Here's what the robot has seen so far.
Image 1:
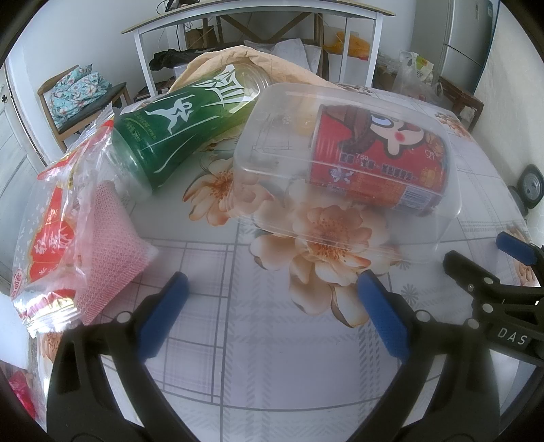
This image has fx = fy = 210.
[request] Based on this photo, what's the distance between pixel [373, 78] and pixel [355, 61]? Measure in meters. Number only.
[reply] 0.24
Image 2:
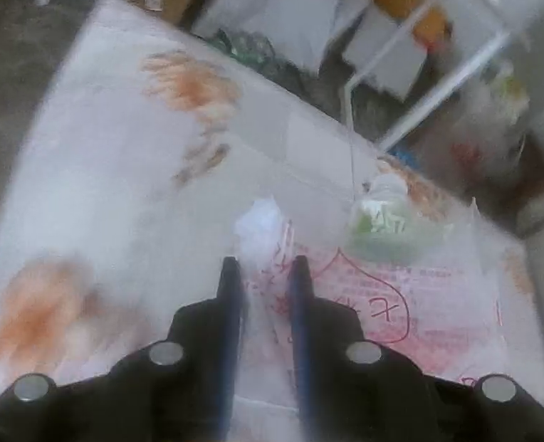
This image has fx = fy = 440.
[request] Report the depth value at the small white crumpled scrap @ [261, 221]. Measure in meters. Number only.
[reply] 0.14
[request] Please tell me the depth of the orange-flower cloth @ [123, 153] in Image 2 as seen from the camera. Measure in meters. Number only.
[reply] 0.34
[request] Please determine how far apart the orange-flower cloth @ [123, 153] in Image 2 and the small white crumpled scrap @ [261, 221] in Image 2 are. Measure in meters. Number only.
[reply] 0.23
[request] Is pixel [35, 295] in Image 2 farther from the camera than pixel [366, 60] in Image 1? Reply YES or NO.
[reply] NO
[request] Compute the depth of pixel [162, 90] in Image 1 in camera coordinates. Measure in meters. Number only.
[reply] 1.23
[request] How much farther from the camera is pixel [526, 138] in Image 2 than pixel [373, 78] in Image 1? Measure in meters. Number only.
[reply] 0.47
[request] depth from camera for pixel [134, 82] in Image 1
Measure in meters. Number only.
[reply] 1.18
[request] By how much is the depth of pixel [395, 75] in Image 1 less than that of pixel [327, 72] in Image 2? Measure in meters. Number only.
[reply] 0.66
